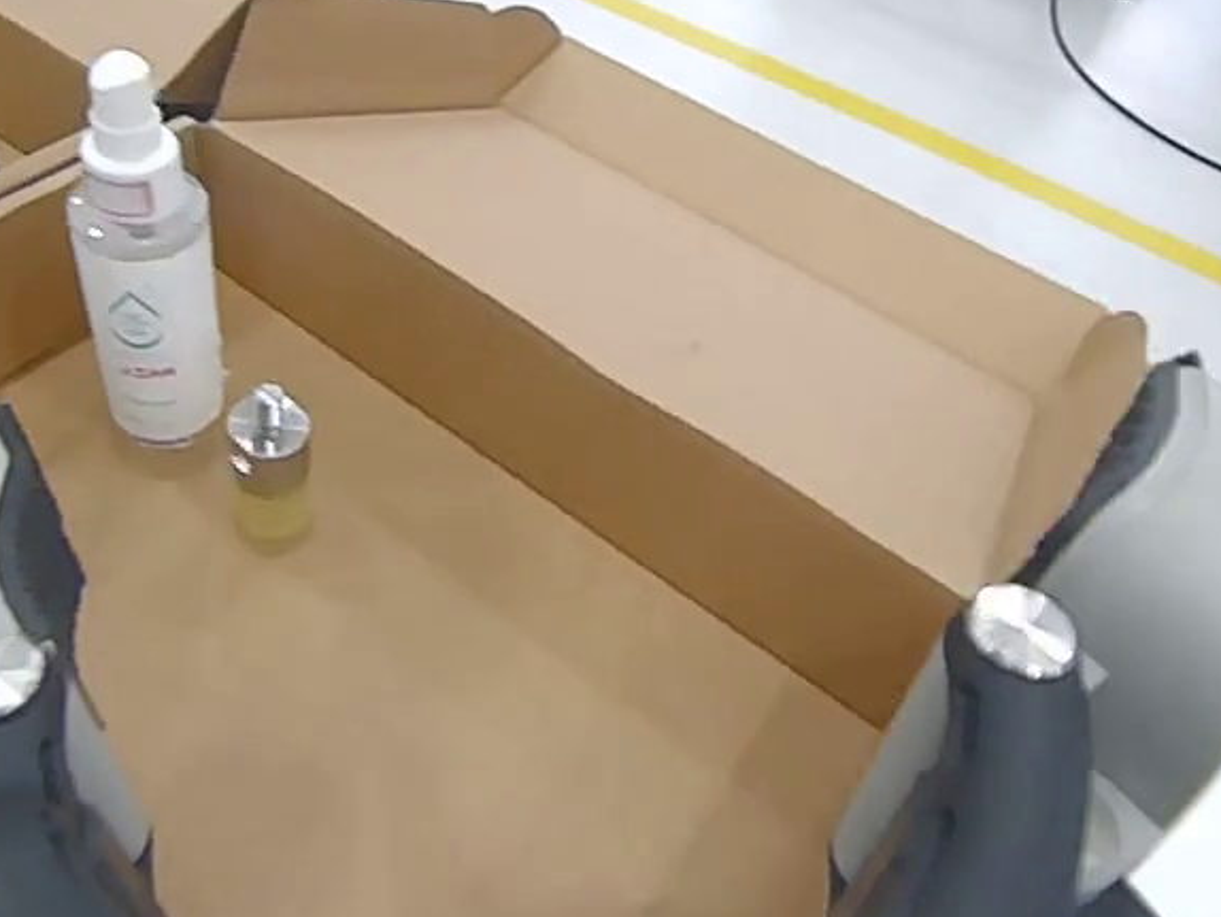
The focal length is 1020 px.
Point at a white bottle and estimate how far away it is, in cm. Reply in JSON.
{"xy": [135, 220], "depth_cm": 29.2}
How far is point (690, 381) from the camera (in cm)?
33.7
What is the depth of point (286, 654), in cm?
31.3
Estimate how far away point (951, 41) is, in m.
2.173
